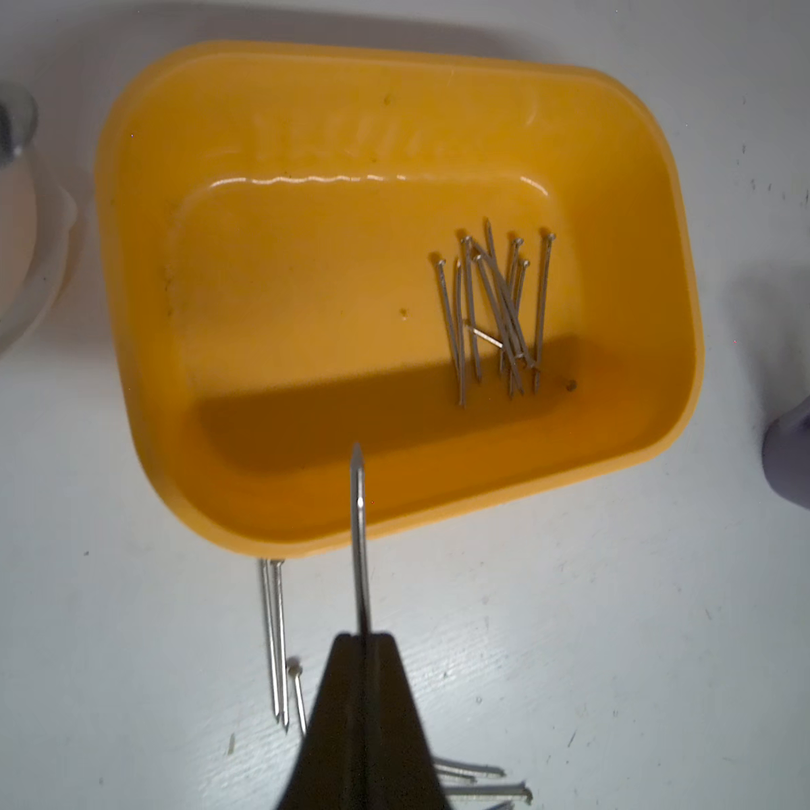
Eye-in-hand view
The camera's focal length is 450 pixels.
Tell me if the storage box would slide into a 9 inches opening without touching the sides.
yes
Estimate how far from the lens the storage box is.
about 8.8 inches
